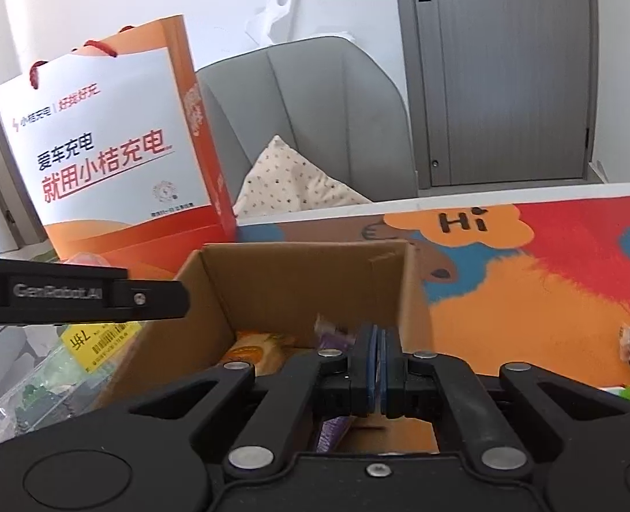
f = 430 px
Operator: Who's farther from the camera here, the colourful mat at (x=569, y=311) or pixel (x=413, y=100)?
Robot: pixel (x=413, y=100)
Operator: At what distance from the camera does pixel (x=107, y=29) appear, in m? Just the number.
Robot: 1.78
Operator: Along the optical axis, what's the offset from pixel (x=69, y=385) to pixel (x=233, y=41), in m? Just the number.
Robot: 1.46
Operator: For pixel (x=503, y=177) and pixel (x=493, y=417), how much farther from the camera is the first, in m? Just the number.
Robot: 1.84
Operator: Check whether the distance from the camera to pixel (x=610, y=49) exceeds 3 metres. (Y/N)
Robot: N
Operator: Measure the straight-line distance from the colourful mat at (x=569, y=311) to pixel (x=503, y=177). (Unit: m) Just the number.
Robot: 1.79
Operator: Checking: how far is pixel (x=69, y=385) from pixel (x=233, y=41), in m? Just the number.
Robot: 1.81
